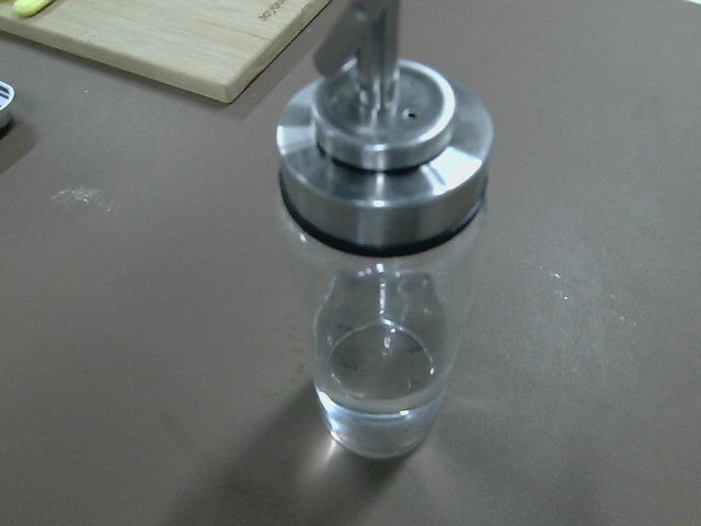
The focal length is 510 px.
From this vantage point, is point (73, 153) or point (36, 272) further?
point (73, 153)

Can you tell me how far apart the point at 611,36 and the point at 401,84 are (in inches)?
15.25

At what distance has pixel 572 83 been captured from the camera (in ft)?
1.250

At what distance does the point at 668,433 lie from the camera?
9.25 inches

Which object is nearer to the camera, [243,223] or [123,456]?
[123,456]

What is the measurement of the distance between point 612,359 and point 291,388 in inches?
6.42

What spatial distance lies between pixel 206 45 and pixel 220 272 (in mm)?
207

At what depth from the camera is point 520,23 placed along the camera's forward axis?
42.8 centimetres

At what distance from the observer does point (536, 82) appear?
1.255 ft

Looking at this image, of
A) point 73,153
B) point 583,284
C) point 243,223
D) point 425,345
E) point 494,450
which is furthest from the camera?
point 73,153

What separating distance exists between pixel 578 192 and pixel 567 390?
13.4 cm

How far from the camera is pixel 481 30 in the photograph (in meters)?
0.424

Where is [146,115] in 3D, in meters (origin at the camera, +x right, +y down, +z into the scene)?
(-0.153, -0.109, 0.378)

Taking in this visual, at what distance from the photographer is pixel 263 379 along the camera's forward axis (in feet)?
0.844

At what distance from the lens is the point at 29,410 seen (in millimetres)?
252

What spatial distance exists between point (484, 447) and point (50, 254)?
27.1cm

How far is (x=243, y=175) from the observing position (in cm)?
33.9

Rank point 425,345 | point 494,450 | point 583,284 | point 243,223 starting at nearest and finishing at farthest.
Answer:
point 425,345, point 494,450, point 583,284, point 243,223

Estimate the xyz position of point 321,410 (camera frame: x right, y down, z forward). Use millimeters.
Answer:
(-15, 72, 246)

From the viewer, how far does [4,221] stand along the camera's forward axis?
0.324m

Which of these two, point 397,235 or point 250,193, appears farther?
point 250,193

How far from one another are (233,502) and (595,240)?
24.1 centimetres

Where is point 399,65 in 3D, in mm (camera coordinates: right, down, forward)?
(11, -46, 118)
